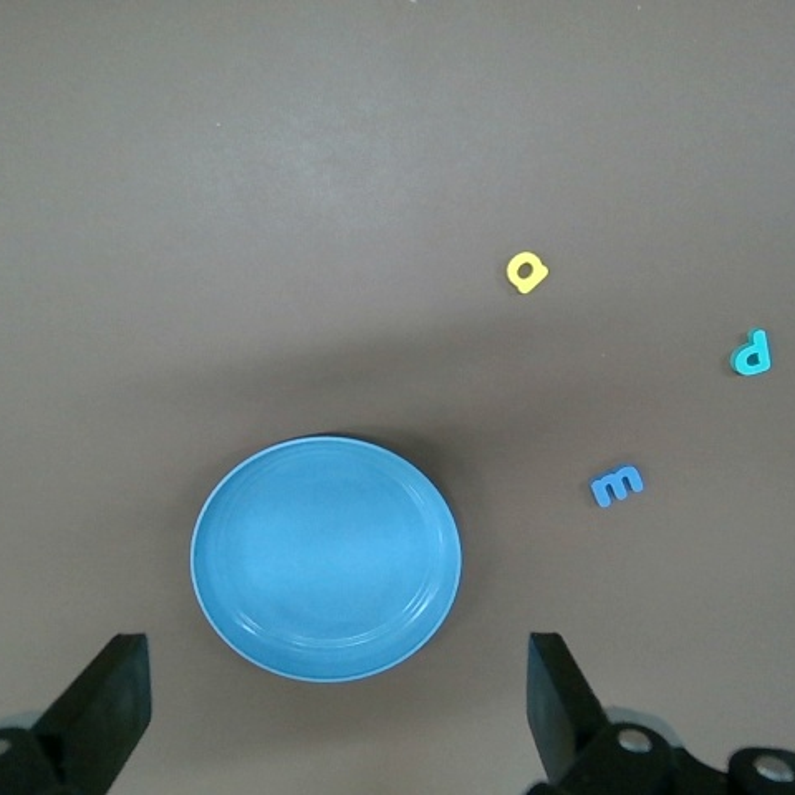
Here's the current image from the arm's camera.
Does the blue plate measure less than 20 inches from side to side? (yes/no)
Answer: Yes
